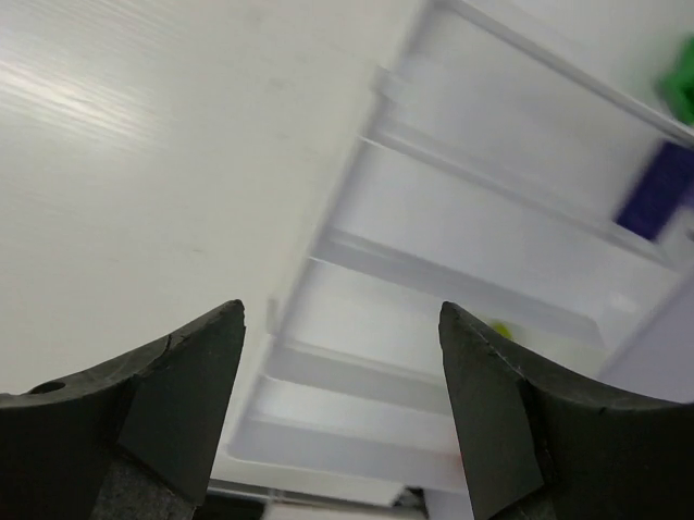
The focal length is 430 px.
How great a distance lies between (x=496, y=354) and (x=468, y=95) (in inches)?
8.07

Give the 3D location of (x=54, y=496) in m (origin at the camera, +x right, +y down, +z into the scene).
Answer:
(-0.042, 0.034, 0.062)

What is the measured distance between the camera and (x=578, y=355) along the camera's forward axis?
0.359 meters

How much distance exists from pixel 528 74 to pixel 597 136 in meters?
0.069

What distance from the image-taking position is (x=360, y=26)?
0.234 m

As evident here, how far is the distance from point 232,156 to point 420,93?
120 mm

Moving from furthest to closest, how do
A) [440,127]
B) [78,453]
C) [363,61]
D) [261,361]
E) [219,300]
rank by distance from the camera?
[219,300] → [261,361] → [440,127] → [363,61] → [78,453]

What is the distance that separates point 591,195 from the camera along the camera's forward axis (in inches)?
11.76

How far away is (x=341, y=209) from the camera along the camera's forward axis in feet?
0.937

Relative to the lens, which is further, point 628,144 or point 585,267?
point 585,267

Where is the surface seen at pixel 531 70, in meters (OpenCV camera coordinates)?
(0.111, -0.114, 0.252)

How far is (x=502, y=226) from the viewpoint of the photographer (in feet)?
0.997

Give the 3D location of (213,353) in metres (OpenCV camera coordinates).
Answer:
(-0.037, 0.026, 0.119)

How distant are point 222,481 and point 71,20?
405mm

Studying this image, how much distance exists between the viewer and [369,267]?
0.303 m

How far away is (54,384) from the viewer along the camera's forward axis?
80 mm

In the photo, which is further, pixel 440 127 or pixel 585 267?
pixel 585 267

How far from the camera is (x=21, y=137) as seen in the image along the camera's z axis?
0.811ft

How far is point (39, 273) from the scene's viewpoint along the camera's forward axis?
0.292m

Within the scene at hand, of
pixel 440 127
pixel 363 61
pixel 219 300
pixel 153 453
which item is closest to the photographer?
pixel 153 453

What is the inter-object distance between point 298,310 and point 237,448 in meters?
0.131

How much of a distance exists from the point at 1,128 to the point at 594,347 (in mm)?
441

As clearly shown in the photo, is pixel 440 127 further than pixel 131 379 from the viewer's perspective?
Yes
